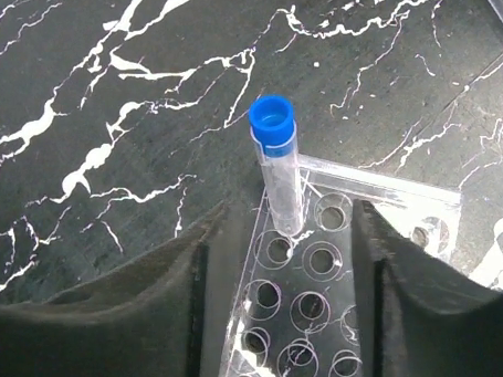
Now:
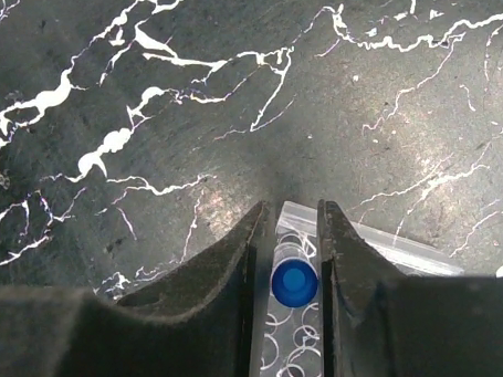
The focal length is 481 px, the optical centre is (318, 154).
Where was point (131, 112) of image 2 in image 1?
[110, 128]
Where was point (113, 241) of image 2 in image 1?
[99, 256]
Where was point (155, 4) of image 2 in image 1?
[127, 32]
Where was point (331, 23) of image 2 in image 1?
[286, 22]
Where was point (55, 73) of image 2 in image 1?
[40, 104]
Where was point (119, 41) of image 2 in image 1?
[97, 67]
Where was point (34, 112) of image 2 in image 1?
[20, 142]
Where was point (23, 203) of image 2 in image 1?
[9, 232]
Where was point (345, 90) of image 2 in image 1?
[308, 76]
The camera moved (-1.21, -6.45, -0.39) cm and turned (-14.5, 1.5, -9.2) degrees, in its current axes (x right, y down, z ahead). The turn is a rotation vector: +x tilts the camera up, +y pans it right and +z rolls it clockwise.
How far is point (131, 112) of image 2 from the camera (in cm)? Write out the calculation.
In image 1: (110, 128)
Lens distortion: small
Corrected for the turn = (110, 128) rotated by (14.5, -1.5, 9.2) degrees = (100, -36)
Parallax in y = -36 - 112 = -148 px
Pixels from centre = -36 - 154 = -190 px
Depth = (focal length * move down - pixels from centre * move ahead) / parallax = (481 * (-6.45) - (-190) * (-0.39)) / (-148) = (-3102.45 - 74.1) / (-148) = -3176.55 / (-148) = 21.5 cm
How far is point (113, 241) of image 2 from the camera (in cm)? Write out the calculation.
In image 1: (99, 256)
Lens distortion: small
Corrected for the turn = (99, 256) rotated by (14.5, -1.5, 9.2) degrees = (83, 97)
Parallax in y = 97 - 241 = -144 px
Pixels from centre = 97 - 154 = -57 px
Depth = (focal length * move down - pixels from centre * move ahead) / parallax = (481 * (-6.45) - (-57) * (-0.39)) / (-144) = (-3102.45 - 22.23) / (-144) = -3124.68 / (-144) = 21.7 cm
